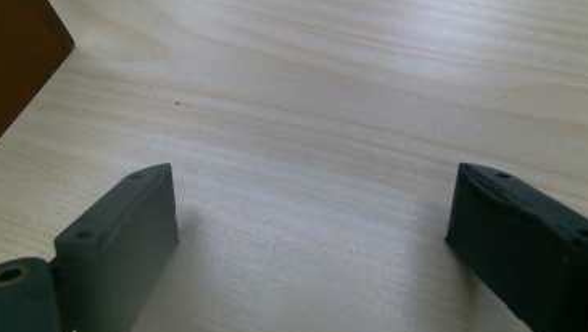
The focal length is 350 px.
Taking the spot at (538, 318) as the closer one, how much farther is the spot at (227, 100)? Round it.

6 cm farther.

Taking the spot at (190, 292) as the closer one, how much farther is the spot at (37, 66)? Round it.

3 cm farther.

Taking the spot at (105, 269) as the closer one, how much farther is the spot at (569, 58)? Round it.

8 cm farther.

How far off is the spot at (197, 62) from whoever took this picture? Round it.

Approximately 14 cm.

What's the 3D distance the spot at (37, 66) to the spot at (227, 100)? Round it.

I'd say 7 cm.

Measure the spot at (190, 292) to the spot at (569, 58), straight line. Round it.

About 16 cm.

